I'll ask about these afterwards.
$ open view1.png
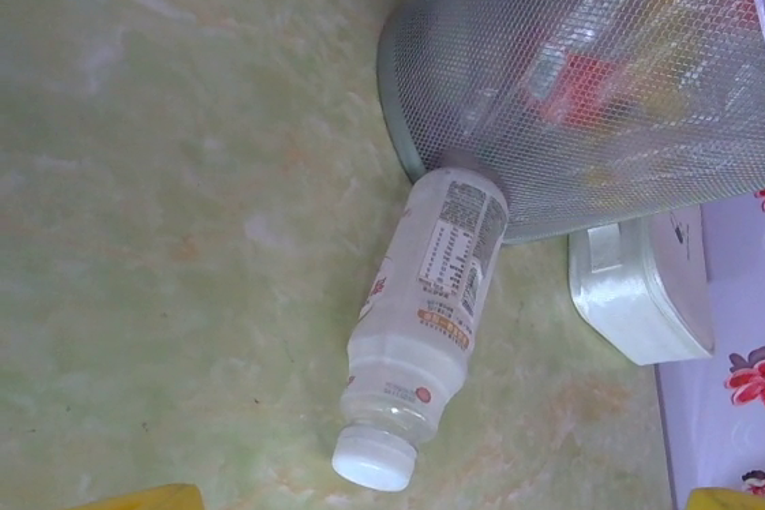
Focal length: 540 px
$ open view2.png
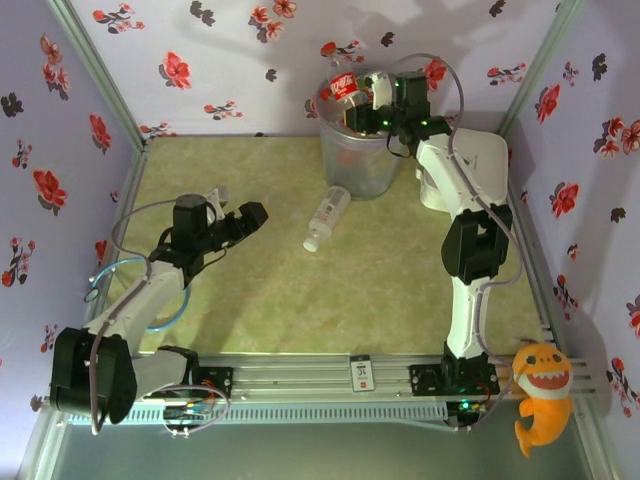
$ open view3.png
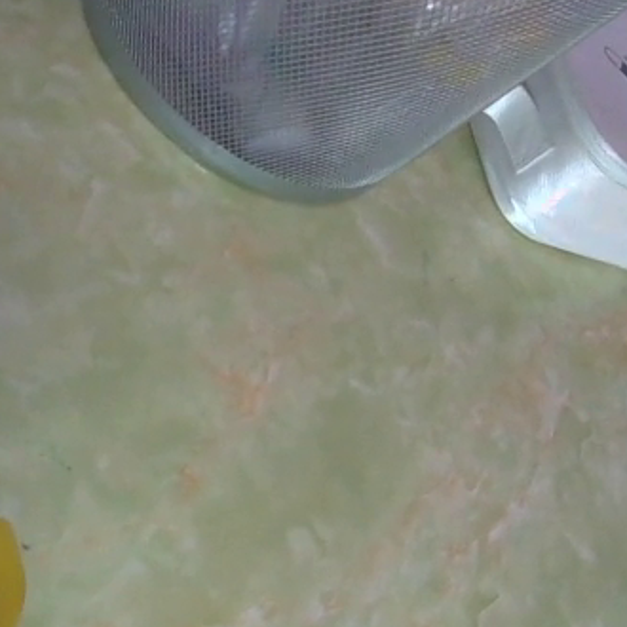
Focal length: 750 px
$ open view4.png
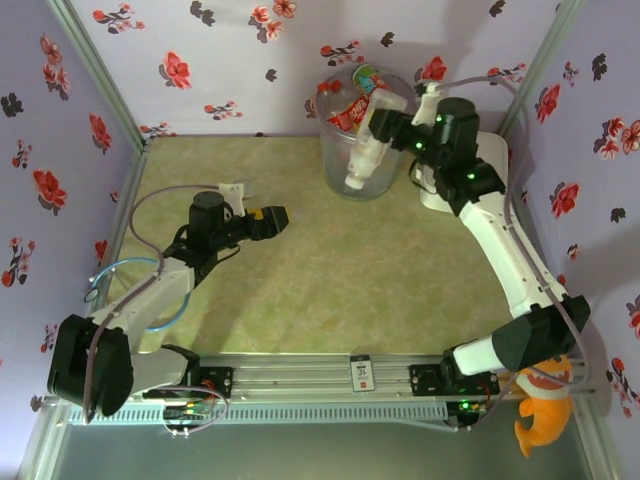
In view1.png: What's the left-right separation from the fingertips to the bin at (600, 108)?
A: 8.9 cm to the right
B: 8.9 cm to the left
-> A: 8.9 cm to the right
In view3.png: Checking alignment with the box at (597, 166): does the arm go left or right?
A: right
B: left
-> A: right
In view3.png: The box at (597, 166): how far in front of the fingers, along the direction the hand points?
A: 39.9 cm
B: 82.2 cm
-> A: 39.9 cm
